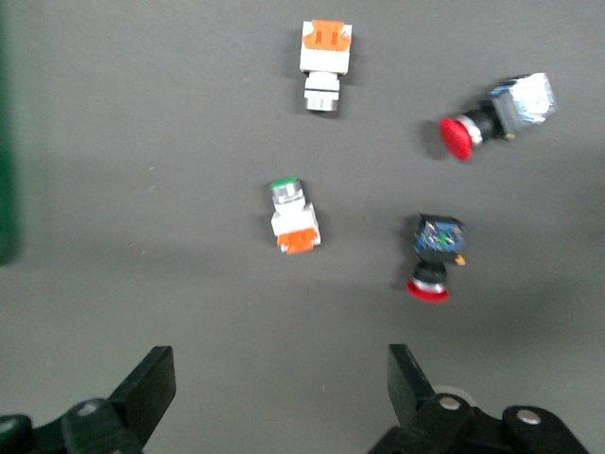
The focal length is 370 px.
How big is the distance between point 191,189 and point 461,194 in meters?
0.249

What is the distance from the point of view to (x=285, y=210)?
1.047 feet

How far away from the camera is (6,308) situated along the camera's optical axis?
0.393 metres

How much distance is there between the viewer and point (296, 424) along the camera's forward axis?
432 millimetres

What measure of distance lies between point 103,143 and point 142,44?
9.3cm

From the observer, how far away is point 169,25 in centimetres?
29.5

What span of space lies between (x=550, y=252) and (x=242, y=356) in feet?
1.085

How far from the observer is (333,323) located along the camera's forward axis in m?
0.384

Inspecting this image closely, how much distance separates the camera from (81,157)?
1.098 feet

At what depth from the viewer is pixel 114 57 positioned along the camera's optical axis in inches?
12.01

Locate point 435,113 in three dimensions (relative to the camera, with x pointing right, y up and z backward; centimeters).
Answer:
(11.1, 10.0, -31.1)

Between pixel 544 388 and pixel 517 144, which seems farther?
pixel 544 388

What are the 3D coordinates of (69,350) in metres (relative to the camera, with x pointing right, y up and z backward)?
(-0.265, -0.134, -0.408)

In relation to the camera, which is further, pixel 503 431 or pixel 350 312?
pixel 350 312

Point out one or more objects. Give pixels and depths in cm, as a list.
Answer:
- green-tipped button (294,217): 31.8 cm

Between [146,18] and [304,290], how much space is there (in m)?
0.277

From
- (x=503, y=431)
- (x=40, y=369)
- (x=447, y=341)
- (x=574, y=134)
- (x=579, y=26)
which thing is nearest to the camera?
(x=503, y=431)

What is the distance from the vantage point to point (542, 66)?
29.6 cm
